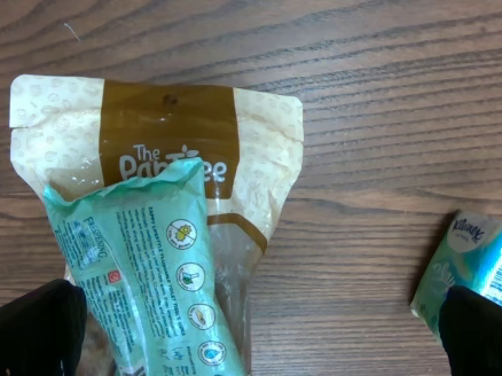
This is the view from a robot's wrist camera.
If the robot shifts sideways to the camera's right, does it go toward or away from the small teal tissue packet at (488,259)?
Answer: Toward.
Would shifting the small teal tissue packet at (488,259) to the right, in the camera's view, reduce its clearance from the green packet at (132,234)?
Answer: No.
